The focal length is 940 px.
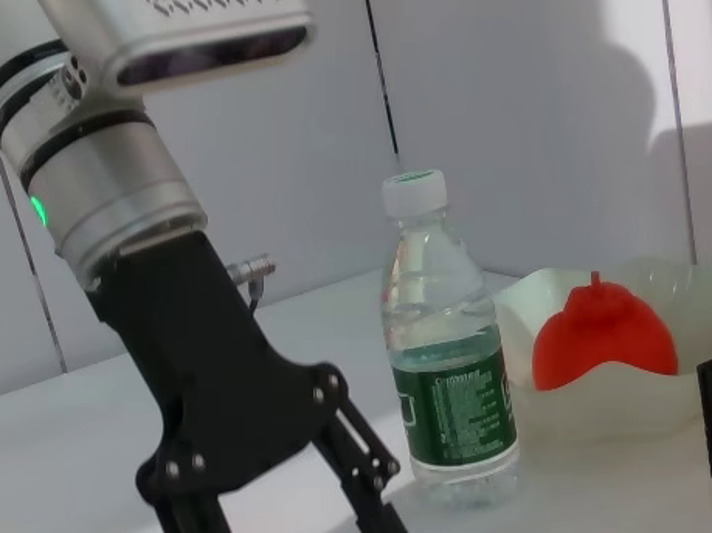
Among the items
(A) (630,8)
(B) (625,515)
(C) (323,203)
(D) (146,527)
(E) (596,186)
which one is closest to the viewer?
(B) (625,515)

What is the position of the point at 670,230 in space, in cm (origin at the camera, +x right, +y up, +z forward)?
(23.4, 2.7, 71.2)

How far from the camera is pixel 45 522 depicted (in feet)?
1.926

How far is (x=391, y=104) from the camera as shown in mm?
1011

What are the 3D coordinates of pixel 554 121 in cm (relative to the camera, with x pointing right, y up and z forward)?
(16.4, 12.0, 78.9)

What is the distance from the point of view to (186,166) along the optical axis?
93.5 cm

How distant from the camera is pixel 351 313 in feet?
2.948

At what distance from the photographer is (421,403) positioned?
1.585ft

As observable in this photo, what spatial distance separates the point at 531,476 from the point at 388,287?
13.6 centimetres

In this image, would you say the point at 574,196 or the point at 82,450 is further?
the point at 574,196

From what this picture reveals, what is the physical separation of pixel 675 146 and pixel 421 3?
12.65 inches

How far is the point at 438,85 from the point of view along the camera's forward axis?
0.922m

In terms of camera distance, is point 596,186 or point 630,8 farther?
point 596,186

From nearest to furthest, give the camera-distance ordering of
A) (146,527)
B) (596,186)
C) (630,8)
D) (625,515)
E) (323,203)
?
(625,515), (146,527), (630,8), (596,186), (323,203)

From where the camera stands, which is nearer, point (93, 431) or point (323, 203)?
point (93, 431)

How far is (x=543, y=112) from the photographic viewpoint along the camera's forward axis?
31.39 inches

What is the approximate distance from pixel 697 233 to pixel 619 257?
0.088 metres

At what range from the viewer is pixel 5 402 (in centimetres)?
84.9

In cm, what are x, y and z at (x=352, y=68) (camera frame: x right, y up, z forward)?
(-0.3, 20.8, 99.6)

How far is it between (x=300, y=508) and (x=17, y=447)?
30.3cm

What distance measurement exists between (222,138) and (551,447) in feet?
1.719

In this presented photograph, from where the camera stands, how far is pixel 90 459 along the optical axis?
2.213 feet

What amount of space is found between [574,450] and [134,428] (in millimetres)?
345
